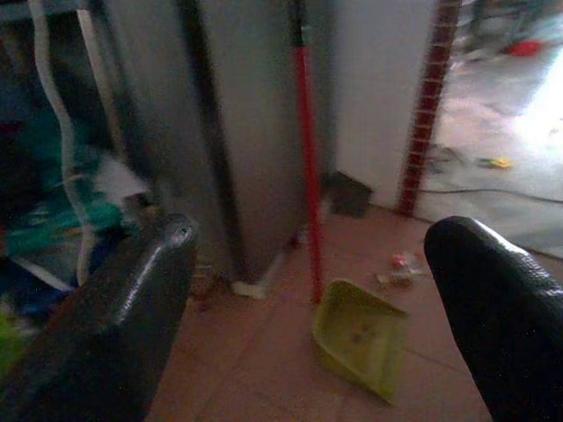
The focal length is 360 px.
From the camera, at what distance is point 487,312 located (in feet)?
0.240

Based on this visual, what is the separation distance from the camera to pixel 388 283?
1.141 metres

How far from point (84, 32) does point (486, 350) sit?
33.32 inches

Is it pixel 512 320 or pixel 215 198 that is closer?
pixel 512 320

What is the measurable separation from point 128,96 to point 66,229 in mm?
337

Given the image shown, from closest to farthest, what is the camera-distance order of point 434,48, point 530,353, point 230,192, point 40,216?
point 530,353 → point 40,216 → point 230,192 → point 434,48

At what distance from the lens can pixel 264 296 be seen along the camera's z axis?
112.0 centimetres

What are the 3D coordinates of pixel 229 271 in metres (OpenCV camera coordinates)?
(-0.160, 0.174, 1.045)

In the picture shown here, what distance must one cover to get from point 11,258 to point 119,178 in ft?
0.856

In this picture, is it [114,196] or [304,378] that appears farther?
[304,378]

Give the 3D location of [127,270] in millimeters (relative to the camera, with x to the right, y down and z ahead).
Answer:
(-31, 12, 70)

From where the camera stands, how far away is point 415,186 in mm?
1320

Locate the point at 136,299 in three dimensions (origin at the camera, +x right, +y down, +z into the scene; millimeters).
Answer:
(-27, 16, 65)

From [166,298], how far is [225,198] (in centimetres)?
80.5

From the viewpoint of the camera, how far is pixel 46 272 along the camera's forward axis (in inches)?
29.47

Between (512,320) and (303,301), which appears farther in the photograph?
(303,301)

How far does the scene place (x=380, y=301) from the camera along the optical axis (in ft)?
3.382

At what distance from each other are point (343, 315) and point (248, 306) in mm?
286

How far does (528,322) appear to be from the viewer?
0.204 feet

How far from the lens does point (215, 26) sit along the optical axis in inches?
25.90

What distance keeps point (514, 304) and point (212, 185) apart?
83.6 cm

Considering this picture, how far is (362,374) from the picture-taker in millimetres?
907

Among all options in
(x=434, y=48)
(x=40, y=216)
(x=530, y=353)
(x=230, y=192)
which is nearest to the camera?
(x=530, y=353)
